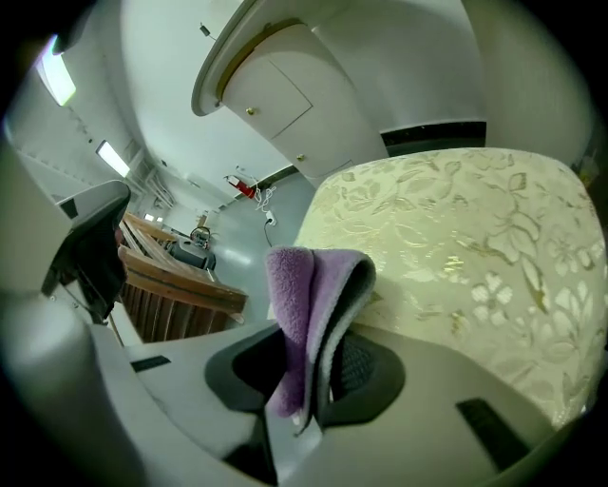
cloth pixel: x=313, y=295
